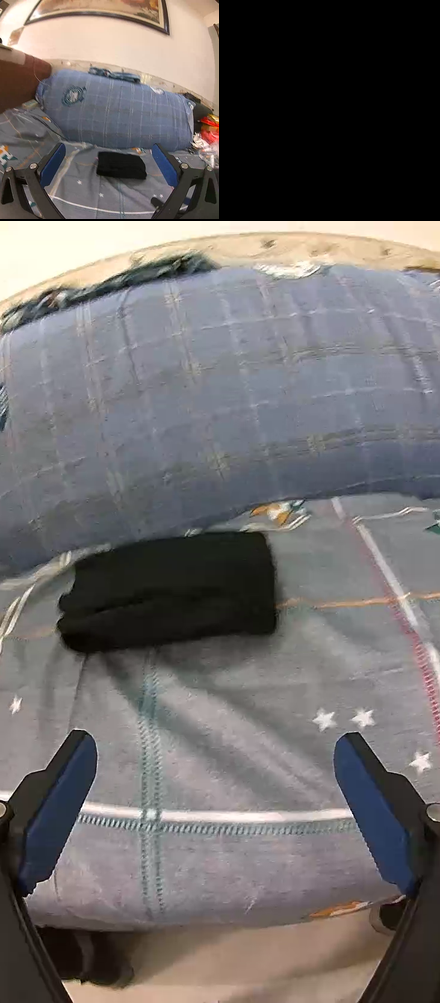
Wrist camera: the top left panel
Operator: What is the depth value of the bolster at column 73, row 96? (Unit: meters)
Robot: Estimated at 0.635 meters.
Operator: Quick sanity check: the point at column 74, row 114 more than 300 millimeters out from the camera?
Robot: yes
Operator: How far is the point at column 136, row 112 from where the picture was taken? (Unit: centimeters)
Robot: The depth is 66.7 centimeters.
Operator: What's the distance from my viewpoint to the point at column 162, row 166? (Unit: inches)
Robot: 3.2 inches.
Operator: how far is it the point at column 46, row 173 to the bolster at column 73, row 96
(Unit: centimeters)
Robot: Estimated: 61.6 centimeters.
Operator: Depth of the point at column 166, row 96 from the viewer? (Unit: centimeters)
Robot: About 73.3 centimeters.
